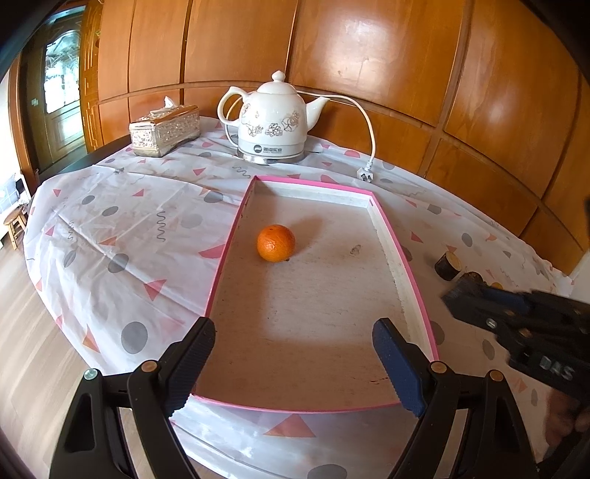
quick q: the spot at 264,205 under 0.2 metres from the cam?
no
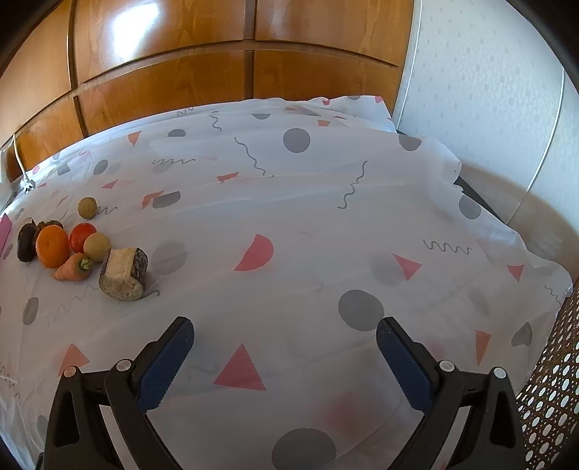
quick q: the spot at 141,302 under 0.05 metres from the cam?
no
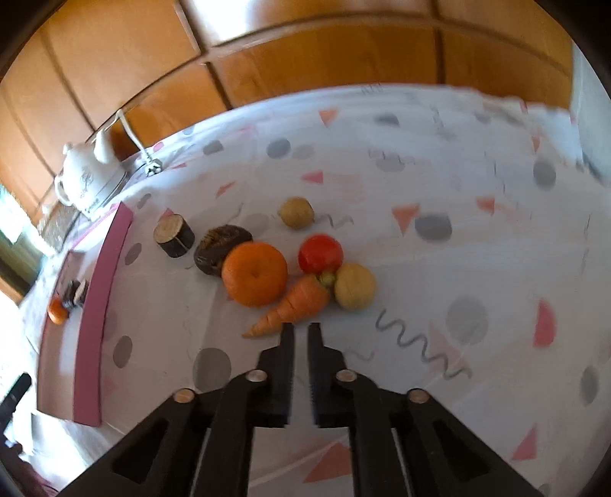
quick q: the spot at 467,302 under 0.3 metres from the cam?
yes
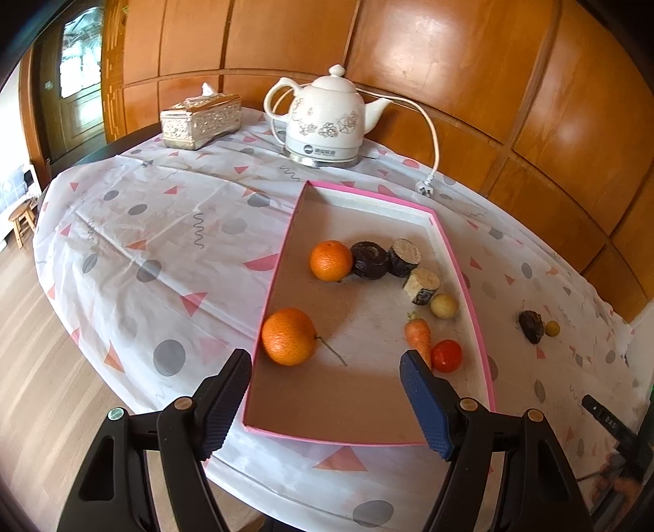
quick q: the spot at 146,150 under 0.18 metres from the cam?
no
